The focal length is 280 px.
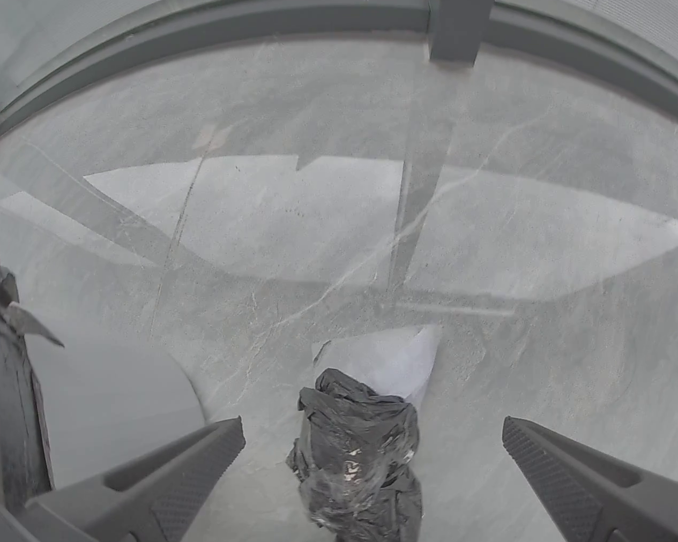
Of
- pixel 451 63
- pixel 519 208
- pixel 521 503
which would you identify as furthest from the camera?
pixel 451 63

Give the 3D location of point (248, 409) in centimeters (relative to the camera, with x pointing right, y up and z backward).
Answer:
(-7.9, -11.6, -21.5)

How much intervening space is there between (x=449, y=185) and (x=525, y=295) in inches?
4.99

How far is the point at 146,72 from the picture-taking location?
16.12 inches

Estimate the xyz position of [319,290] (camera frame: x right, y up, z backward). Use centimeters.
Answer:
(-1.7, -1.7, -23.7)

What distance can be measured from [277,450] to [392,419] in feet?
0.417

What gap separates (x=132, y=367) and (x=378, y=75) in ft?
1.436

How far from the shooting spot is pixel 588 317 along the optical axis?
196 mm

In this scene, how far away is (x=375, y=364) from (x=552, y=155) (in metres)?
0.307

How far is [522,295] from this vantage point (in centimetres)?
21.2

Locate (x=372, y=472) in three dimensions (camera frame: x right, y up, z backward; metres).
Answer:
(0.016, -0.109, -0.128)

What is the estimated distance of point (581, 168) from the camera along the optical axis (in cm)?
24.4

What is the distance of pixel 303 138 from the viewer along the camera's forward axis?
0.292 meters

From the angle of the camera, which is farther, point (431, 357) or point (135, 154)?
point (135, 154)

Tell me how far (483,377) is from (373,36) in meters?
0.480

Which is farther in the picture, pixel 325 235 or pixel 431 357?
pixel 325 235

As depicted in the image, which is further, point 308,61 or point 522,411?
point 308,61

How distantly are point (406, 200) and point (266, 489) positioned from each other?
11.29 inches

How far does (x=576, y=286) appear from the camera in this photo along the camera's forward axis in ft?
0.678

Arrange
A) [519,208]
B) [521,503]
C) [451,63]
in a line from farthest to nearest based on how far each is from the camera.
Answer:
[451,63] → [519,208] → [521,503]

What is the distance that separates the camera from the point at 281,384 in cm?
21.8

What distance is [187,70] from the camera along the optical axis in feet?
1.254

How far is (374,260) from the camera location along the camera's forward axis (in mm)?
239
